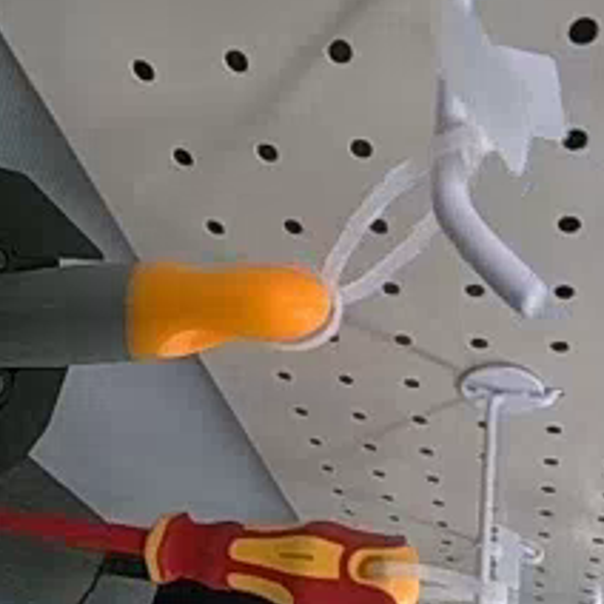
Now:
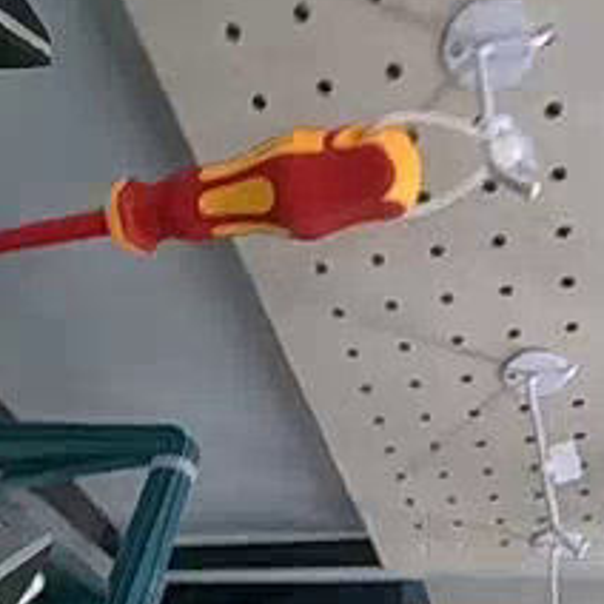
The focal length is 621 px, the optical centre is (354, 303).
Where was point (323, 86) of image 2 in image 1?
[345, 374]
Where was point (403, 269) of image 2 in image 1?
[401, 481]
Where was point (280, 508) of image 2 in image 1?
hidden
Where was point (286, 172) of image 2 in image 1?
[304, 591]
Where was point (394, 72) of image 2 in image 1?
[412, 381]
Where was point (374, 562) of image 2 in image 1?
hidden
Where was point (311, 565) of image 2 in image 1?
hidden
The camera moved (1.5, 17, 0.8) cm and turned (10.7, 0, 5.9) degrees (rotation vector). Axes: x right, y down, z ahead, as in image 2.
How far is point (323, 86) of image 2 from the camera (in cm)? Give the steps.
Same point in image 1: (345, 374)
Lens distortion: small
With the camera's turn undone = (345, 374) rotated by (-10.7, 0, -5.9) degrees = (358, 496)
Shift in y = 496 - 86 = 410 px
Pixels from centre = 496 - 303 = 193 px
Depth = (focal length · move down - pixels from centre · move ahead) / shift = (621 · 17 - 193 · 0.8) / 410 = (10557 - 154.4) / 410 = 10402.6 / 410 = 25.4 cm
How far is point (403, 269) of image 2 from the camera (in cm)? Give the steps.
Same point in image 1: (401, 481)
Lens distortion: small
With the camera's turn undone = (401, 481) rotated by (-10.7, 0, -5.9) degrees = (430, 609)
Shift in y = 609 - 269 = 340 px
Pixels from centre = 609 - 303 = 306 px
Depth = (focal length · move down - pixels from centre · move ahead) / shift = (621 · 17 - 306 · 0.8) / 340 = (10557 - 244.8) / 340 = 10312.2 / 340 = 30.3 cm
